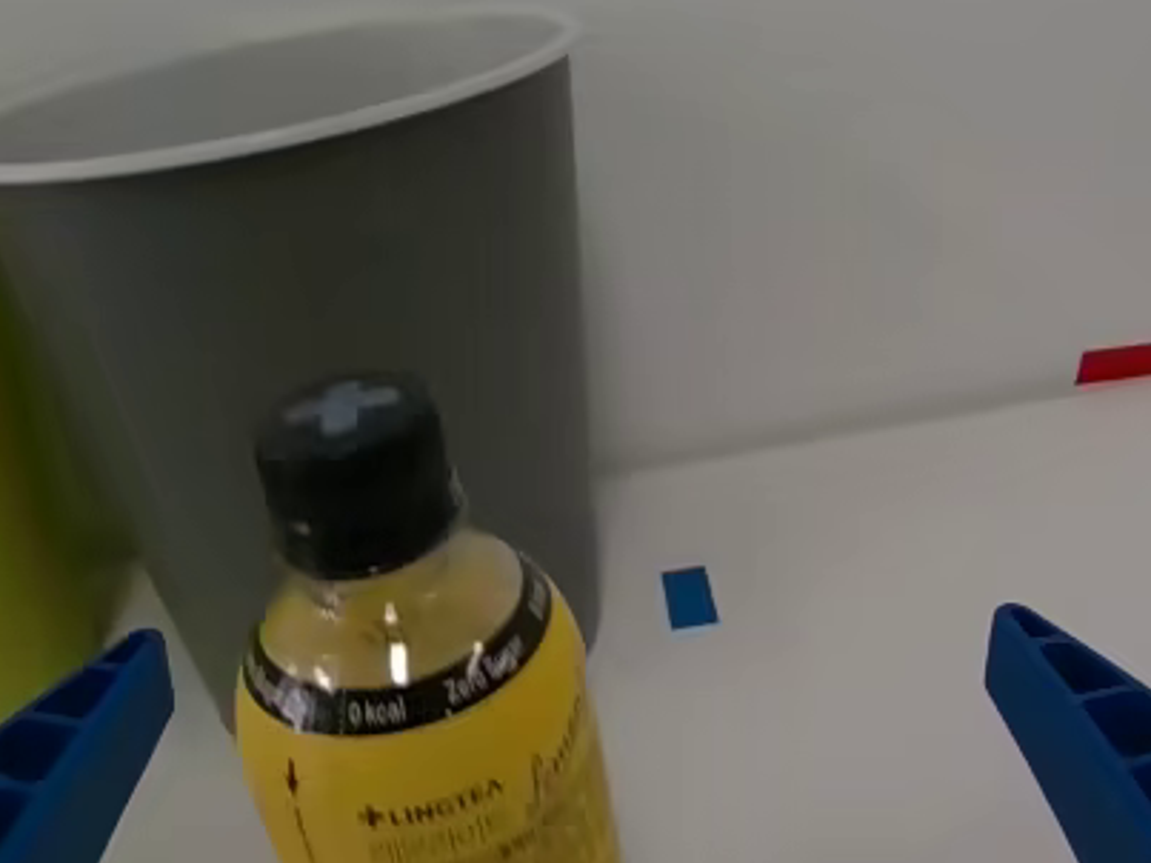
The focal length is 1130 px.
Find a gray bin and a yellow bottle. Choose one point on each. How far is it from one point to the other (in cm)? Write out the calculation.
Gray bin: at (178, 255), depth ≈ 28.3 cm
Yellow bottle: at (421, 738), depth ≈ 17.2 cm
Difference in the image plane ≈ 11.2 cm
Depth difference = 28.3 - 17.2 = 11.1 cm
Total distance = sqrt(difference in the image plane^2 + depth difference^2) = sqrt(11.2^2 + 11.1^2) = 15.8 cm
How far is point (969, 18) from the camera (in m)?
0.473
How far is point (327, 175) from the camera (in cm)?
27.9
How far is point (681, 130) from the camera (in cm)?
47.8
